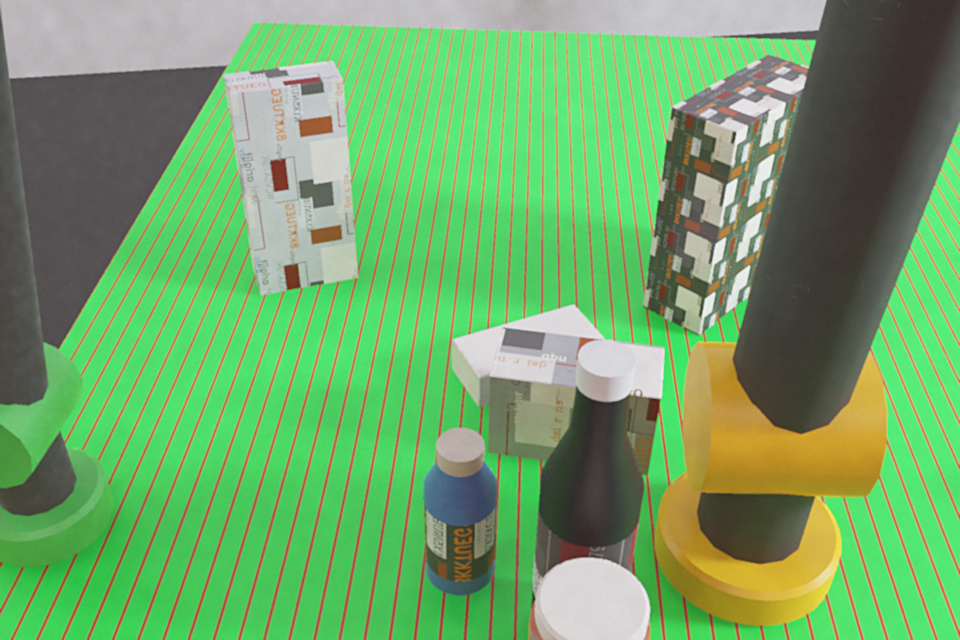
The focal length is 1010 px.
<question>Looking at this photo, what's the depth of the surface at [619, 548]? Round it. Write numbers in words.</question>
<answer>fifty-eight centimetres</answer>
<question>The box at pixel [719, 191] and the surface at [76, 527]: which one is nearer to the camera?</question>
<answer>the surface at [76, 527]</answer>
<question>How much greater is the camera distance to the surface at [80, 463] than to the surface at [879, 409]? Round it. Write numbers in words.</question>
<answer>fourteen centimetres</answer>
